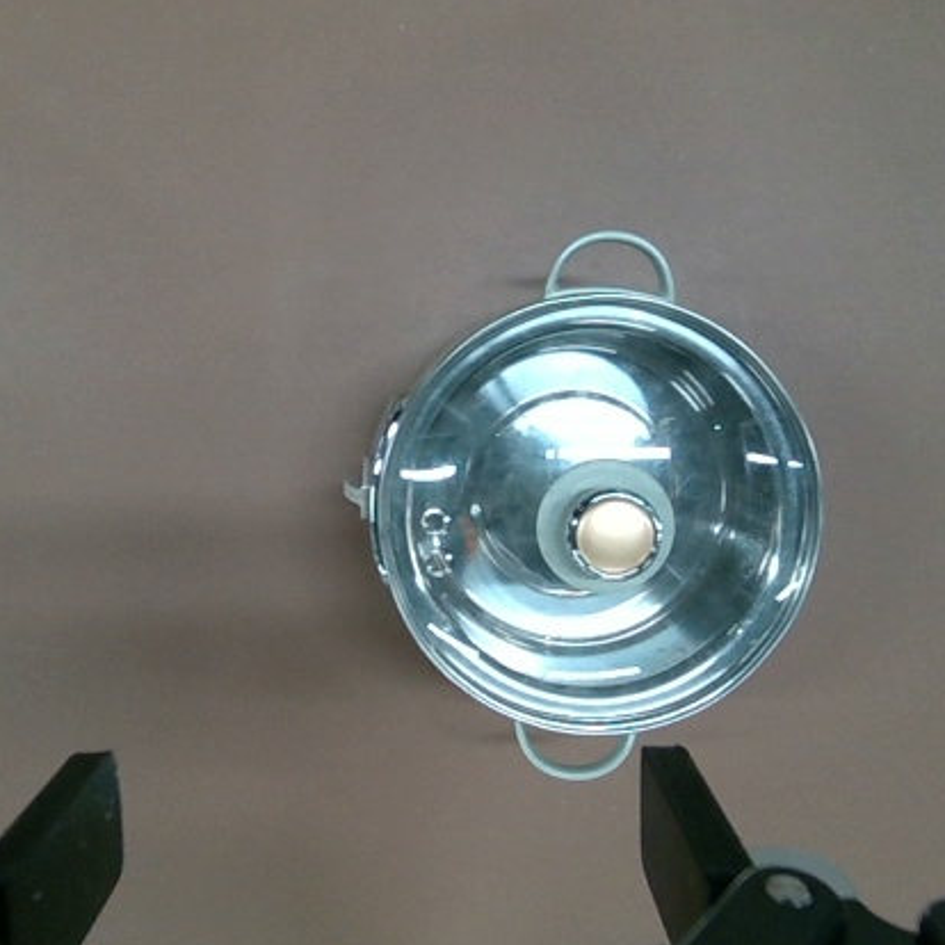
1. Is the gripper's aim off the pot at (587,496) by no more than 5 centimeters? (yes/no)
No
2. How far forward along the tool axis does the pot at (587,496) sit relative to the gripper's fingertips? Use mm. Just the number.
275
